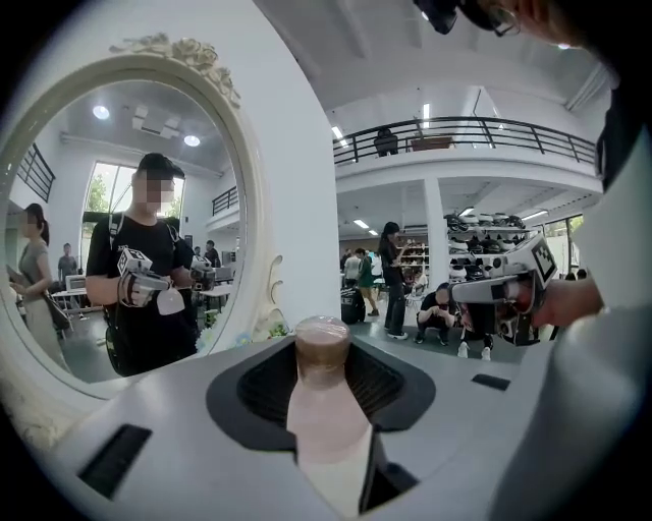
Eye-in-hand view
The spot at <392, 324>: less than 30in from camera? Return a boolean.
False
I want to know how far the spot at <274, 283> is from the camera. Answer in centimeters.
It's 35.6cm away.
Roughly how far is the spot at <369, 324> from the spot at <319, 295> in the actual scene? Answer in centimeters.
Looks like 214.8cm.
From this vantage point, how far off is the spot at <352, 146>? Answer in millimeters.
It's roughly 2527mm from the lens.
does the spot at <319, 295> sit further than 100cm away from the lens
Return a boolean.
False
